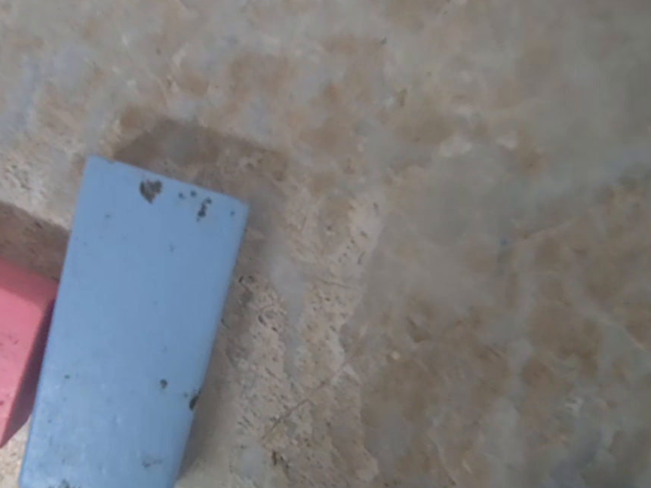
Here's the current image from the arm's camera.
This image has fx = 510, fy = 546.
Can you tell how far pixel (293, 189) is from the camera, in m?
0.101

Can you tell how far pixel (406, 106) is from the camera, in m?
0.102

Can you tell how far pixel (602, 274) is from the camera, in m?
0.112

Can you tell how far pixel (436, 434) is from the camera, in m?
0.111

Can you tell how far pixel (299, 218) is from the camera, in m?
0.102

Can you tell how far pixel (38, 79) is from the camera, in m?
0.091

